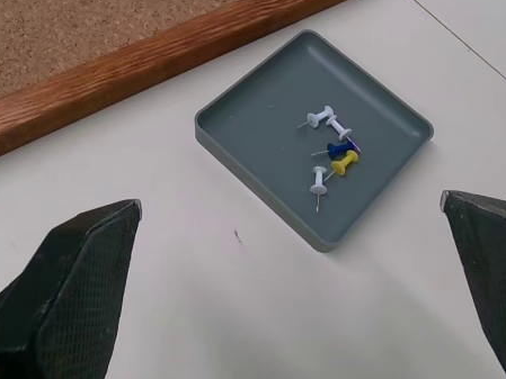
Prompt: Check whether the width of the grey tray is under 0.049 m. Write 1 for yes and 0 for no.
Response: 0

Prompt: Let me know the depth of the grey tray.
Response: 0.23 m

